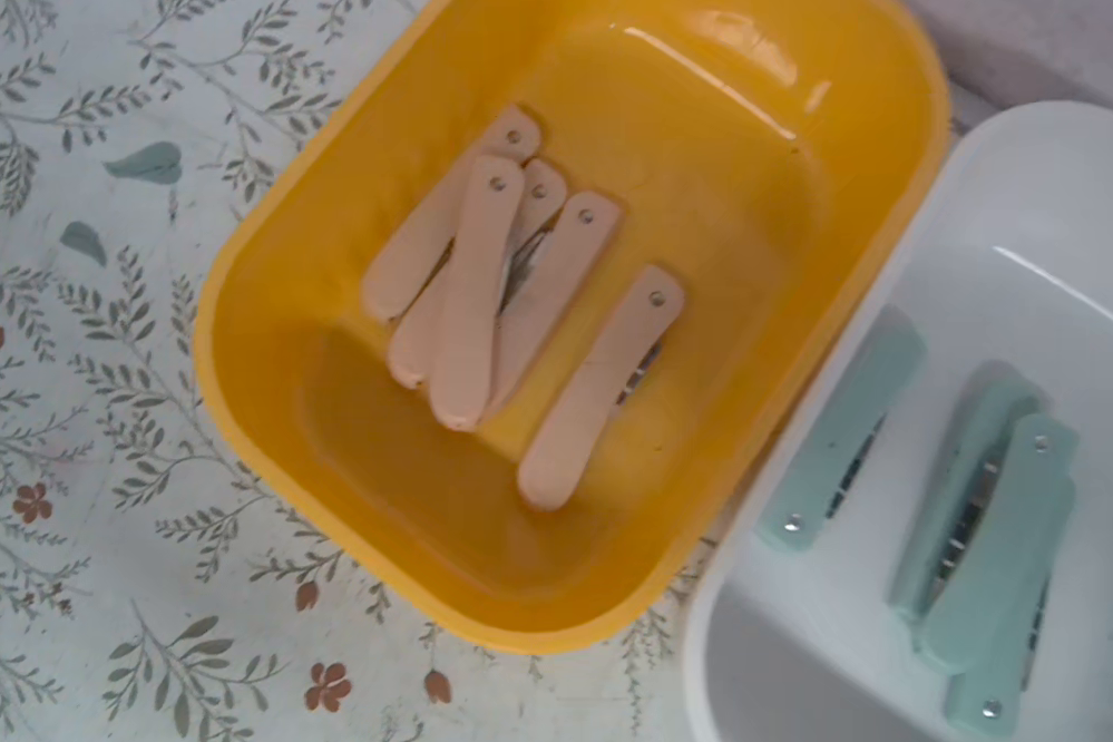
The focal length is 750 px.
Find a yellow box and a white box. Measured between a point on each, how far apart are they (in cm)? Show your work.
Yellow box: pixel (217, 360), depth ≈ 22.8 cm
White box: pixel (705, 699), depth ≈ 20.9 cm
Gap in the image plane ≈ 17.0 cm
Depth gap = 22.8 - 20.9 = 1.9 cm
Straight-line distance = √(gap in the image plane² + depth gap²) = √(17.0² + 1.9²) = 17.1 cm
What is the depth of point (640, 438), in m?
0.294
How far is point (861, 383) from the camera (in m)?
0.286
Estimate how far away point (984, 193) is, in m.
0.283
